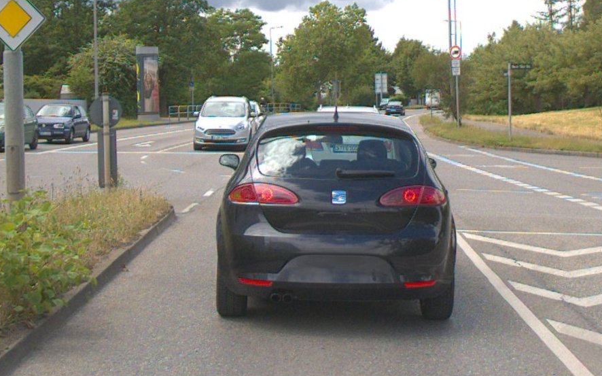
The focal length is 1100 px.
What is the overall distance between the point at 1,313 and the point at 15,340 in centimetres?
28

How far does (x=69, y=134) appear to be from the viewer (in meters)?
39.7

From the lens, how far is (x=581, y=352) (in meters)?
7.07

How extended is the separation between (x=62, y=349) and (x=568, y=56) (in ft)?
195

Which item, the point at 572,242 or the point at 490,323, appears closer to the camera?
the point at 490,323

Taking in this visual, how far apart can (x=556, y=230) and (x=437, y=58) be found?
37314mm

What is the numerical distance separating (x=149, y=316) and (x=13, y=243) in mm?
1352

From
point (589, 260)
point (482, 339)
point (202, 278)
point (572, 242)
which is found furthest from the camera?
point (572, 242)

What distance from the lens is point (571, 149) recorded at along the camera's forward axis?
3593cm

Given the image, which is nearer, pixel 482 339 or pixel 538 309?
pixel 482 339

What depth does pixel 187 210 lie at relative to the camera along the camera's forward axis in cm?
1602

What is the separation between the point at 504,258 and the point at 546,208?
18.2 ft

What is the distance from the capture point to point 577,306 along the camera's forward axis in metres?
8.62

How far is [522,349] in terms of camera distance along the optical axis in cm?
713

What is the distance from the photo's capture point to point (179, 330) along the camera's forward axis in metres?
7.53

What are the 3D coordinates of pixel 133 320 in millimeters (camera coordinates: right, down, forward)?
(-1178, 884, 7834)

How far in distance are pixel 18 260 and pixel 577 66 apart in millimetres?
57013

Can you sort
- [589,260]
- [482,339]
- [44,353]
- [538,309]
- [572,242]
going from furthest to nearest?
[572,242] > [589,260] > [538,309] > [482,339] > [44,353]

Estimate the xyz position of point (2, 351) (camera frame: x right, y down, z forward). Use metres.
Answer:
(-1.65, 0.86, 6.15)

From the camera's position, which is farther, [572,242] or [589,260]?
[572,242]

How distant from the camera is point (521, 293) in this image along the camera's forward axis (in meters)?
9.22

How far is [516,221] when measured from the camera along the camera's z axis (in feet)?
48.6

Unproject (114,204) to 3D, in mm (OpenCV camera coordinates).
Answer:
(-2235, 189, 13237)
